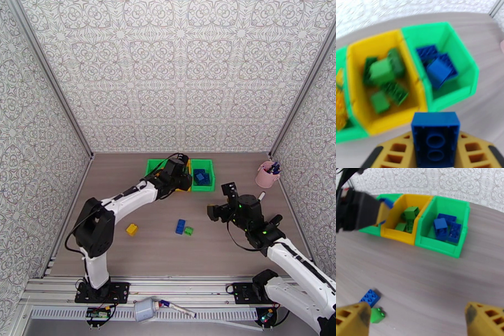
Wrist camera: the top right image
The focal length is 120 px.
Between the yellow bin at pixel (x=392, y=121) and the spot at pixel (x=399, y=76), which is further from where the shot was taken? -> spot at pixel (x=399, y=76)
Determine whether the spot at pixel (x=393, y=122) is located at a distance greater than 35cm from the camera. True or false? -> false
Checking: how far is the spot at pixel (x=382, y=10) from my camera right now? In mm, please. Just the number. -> 301
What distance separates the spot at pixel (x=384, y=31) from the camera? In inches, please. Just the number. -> 12.2
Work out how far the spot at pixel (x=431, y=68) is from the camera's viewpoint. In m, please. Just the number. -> 0.220
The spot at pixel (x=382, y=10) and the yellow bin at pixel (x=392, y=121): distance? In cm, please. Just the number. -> 33.2
